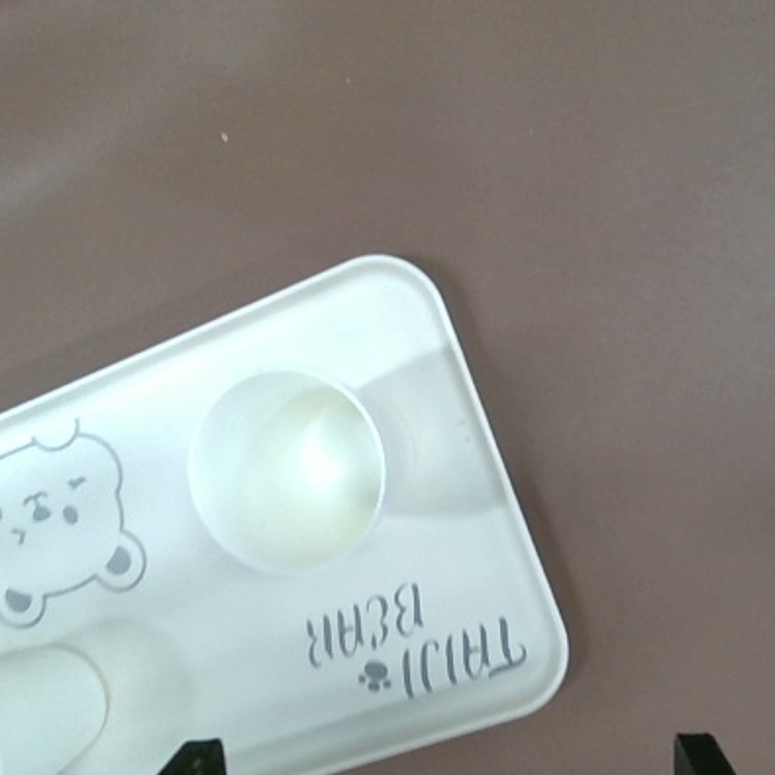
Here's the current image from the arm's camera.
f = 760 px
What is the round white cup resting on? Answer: A white tray with a bear drawing
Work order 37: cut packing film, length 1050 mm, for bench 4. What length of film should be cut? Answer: The film should be cut to 1050 mm.
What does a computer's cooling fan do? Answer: It moves air to carry heat away from the computer's parts.
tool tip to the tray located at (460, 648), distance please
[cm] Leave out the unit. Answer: 20.0
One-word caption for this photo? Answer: Tray
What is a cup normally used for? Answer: Holding drinks
